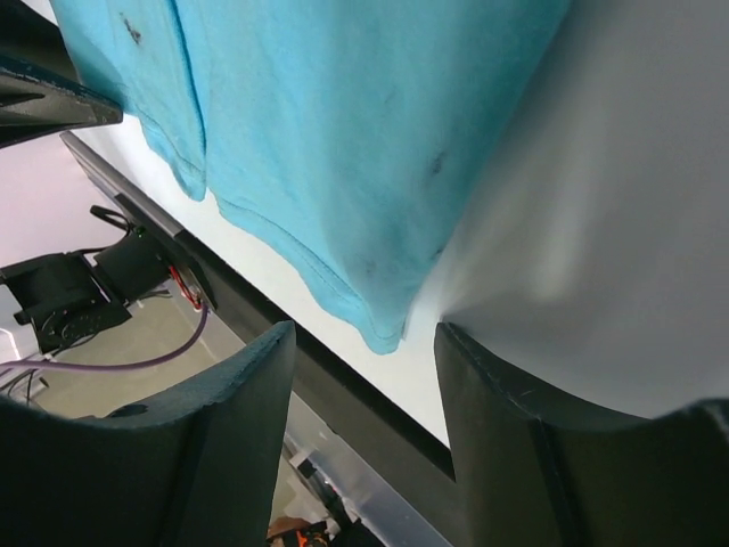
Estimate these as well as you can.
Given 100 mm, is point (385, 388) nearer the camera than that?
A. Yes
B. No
B. No
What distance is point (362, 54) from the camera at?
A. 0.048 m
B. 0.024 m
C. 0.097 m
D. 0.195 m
C. 0.097 m
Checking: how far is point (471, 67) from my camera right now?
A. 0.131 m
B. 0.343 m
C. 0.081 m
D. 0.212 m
C. 0.081 m
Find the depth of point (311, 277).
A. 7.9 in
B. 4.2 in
A. 7.9 in
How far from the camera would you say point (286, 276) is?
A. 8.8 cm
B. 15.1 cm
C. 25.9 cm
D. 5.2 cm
C. 25.9 cm
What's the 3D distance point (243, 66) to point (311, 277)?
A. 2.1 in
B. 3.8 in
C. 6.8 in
B. 3.8 in
